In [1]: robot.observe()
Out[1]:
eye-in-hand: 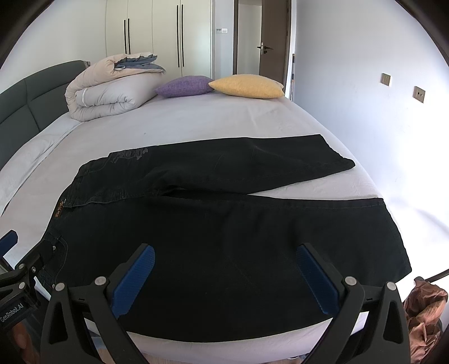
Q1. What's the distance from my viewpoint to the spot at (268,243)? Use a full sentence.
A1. The spot at (268,243) sits 23.8 cm from the camera.

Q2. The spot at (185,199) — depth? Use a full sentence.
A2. The spot at (185,199) appears at a camera distance of 28.4 cm.

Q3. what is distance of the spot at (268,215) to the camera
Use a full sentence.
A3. The estimated depth of the spot at (268,215) from the camera is 27.2 cm.

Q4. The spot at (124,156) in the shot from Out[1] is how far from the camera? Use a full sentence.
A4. From the lens, the spot at (124,156) in the shot from Out[1] is about 40.4 cm away.

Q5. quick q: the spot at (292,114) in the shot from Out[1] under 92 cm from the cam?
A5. Yep

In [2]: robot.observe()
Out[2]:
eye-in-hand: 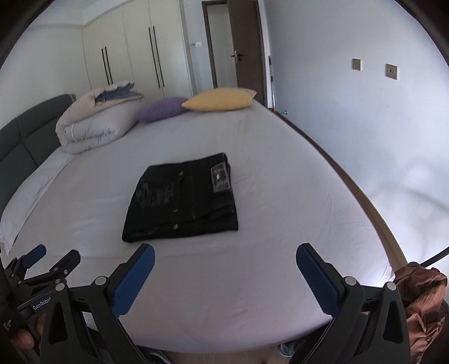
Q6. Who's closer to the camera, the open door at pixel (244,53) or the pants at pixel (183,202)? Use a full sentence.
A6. In this photo, of the open door at pixel (244,53) and the pants at pixel (183,202), the one closer to the camera is the pants.

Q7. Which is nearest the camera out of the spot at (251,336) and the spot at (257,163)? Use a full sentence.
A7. Of the spot at (251,336) and the spot at (257,163), the camera is closer to the spot at (251,336).

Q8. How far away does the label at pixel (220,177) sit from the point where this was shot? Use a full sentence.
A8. In camera coordinates, the label at pixel (220,177) has a depth of 40.8 cm.

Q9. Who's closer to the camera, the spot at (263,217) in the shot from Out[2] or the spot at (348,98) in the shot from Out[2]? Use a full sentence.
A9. Of the spot at (263,217) in the shot from Out[2] and the spot at (348,98) in the shot from Out[2], the camera is closer to the spot at (263,217) in the shot from Out[2].

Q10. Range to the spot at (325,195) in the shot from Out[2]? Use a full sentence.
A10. The camera is separated from the spot at (325,195) in the shot from Out[2] by 36.9 cm.

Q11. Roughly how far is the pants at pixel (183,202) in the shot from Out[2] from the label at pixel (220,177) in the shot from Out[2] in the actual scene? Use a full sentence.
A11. From the pants at pixel (183,202) in the shot from Out[2] to the label at pixel (220,177) in the shot from Out[2] it is 10.4 cm.

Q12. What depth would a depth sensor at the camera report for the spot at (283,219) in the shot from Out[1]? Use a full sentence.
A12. From where the picture was taken, the spot at (283,219) in the shot from Out[1] is about 26.7 cm away.

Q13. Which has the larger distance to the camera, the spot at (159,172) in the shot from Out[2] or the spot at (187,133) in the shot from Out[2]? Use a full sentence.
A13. Of the spot at (159,172) in the shot from Out[2] and the spot at (187,133) in the shot from Out[2], the more distant from the viewpoint is the spot at (187,133) in the shot from Out[2].

